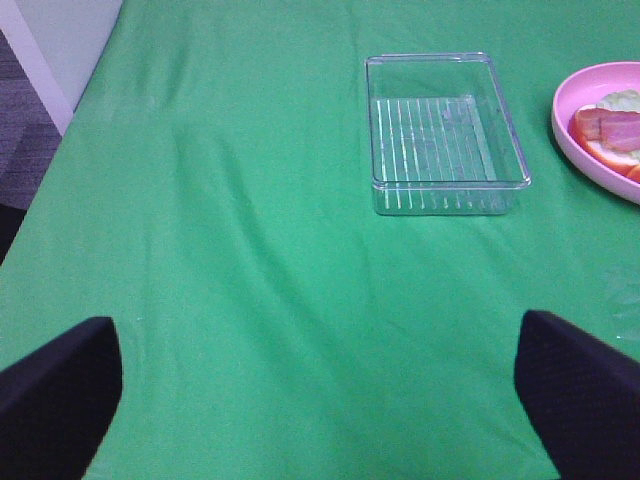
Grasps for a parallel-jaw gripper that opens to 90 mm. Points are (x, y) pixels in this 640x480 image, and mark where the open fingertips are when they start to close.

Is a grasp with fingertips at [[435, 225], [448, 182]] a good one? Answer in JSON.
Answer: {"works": true}

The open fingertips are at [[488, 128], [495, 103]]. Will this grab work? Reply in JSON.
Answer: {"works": false, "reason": "too_narrow"}

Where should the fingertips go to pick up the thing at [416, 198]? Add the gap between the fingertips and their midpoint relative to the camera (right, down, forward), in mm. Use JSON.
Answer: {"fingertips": [[473, 131], [519, 129]], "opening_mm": 46, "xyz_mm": [180, -89, 501]}

